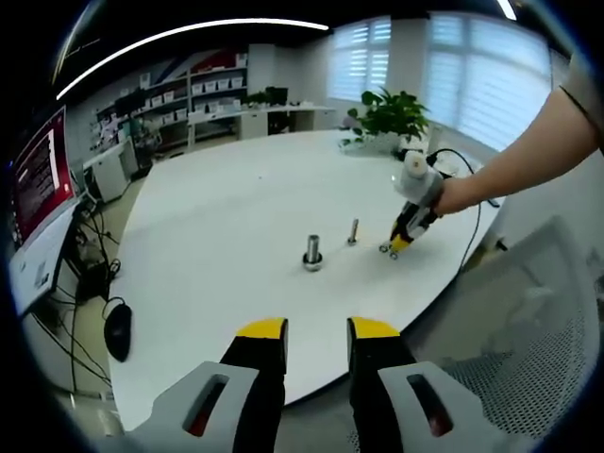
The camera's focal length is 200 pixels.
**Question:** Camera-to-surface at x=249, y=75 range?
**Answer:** Somewhere near 3.74m.

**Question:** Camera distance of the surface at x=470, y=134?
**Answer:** The surface at x=470, y=134 sits about 1.62m away.

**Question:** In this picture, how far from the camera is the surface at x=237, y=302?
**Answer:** Its depth is about 0.29m.

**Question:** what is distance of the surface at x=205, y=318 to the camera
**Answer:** The depth is 0.26m.

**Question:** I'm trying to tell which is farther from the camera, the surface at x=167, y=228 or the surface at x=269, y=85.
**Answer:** the surface at x=269, y=85

